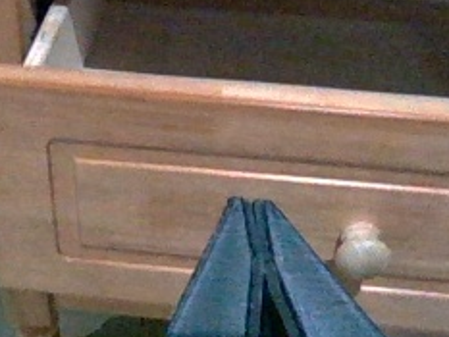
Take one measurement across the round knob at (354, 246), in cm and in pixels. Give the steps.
True size: about 2.3 cm
Endpoints: (345, 230), (372, 276)
Apparent size = sqrt((372 - 345)^2 + (276 - 230)^2) = 53 px
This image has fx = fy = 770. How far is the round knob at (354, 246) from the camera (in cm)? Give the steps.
Distance from the camera = focal length * true size / apparent size = 770 * 2.3 / 53 = 33.4 cm
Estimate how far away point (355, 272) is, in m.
0.344
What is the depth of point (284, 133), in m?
0.331
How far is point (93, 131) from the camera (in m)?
0.344
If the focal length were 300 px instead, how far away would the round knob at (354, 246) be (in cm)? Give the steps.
Distance from the camera = focal length * true size / apparent size = 300 * 2.3 / 53 = 13.0 cm
